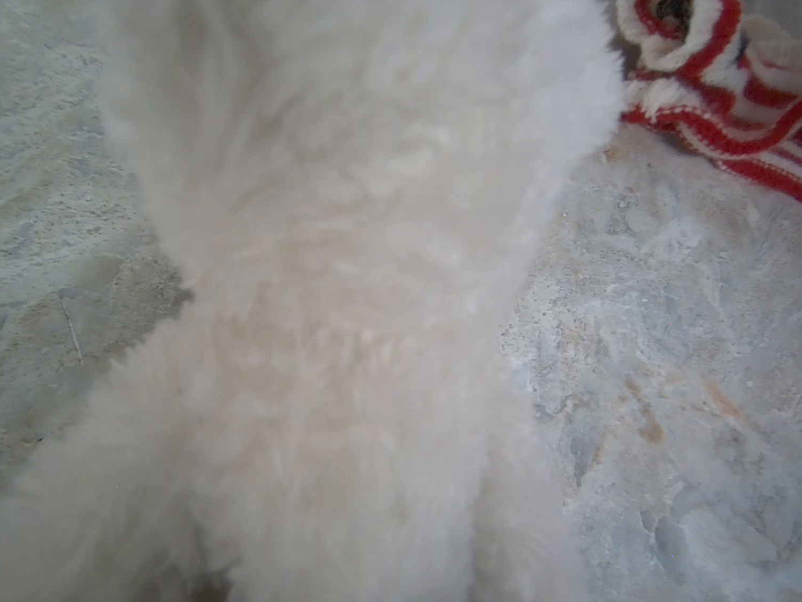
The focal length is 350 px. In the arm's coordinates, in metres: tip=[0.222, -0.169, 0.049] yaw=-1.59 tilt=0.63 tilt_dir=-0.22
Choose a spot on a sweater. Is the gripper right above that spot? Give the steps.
Sweater: at (750, 114)
Going straight down, the gripper lands at: (327, 462)
Error right in the image ≈ 0.186 m
Error up in the image ≈ 0.138 m
Image right, in the arm's axes = (cos(yaw), sin(yaw)) = (cos(-1.59), sin(-1.59)) = (-0.019, -1.000)
Image up, in the arm's axes = (-sin(yaw), cos(yaw)) = (1.000, -0.019)
Move = error right * image right + error up * image up = 0.186 * (-0.019, -1.000) + 0.138 * (1.000, -0.019) = (0.134, -0.189) m
New position = tip + move = (0.222, -0.169) + (0.134, -0.189) = (0.356, -0.358) m
Distance to move = sqrt(0.134^2 + (-0.189)^2) = 0.232 m
Lined up (within 0.02 m)? 0.232 >= 0.02, so no
